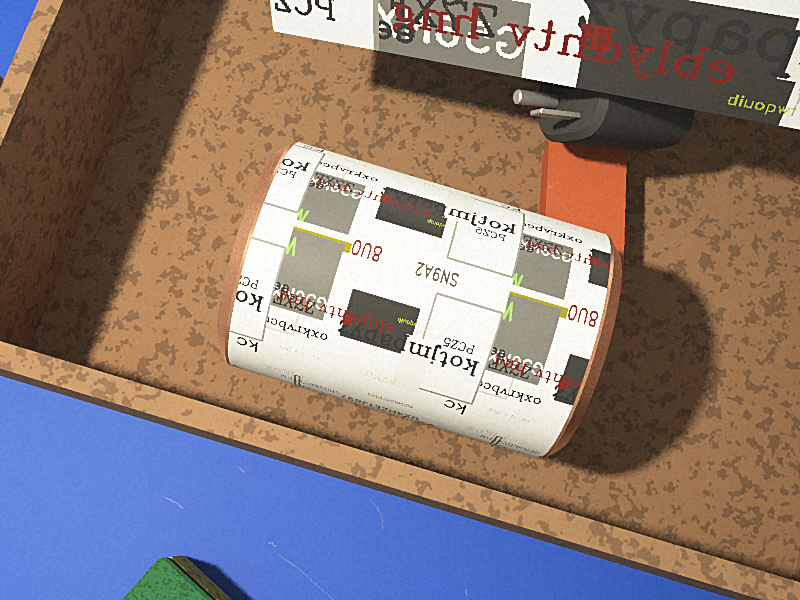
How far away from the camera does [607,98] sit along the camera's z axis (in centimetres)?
29.1

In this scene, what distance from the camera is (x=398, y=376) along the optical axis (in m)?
0.264

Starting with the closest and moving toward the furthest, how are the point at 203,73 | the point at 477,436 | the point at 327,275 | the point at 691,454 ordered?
1. the point at 327,275
2. the point at 477,436
3. the point at 691,454
4. the point at 203,73

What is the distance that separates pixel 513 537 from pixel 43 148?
0.209 meters

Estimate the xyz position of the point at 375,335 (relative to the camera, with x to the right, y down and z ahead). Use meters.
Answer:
(-0.007, 0.010, 0.259)

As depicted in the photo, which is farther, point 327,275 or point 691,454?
point 691,454

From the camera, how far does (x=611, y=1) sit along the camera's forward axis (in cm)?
26.1

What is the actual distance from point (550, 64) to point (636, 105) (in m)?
0.035

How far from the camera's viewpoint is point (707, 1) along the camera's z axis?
252mm

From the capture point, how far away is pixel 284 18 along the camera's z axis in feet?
0.979

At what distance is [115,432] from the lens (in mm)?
334

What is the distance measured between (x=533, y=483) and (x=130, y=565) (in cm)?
14.5

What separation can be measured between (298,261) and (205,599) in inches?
4.68

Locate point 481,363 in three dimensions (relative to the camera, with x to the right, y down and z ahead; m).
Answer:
(0.023, 0.018, 0.258)

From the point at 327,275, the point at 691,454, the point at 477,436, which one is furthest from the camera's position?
the point at 691,454

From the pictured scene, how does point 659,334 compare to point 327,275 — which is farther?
point 659,334

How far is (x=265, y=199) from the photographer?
0.851 feet

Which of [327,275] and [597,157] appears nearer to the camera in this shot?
[327,275]

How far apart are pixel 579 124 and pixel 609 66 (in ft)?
0.092

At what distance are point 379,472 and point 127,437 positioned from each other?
0.121 m

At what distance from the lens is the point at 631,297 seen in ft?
1.125

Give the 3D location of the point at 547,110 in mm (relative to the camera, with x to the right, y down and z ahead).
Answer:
(47, -61, 293)

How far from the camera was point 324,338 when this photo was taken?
0.857ft
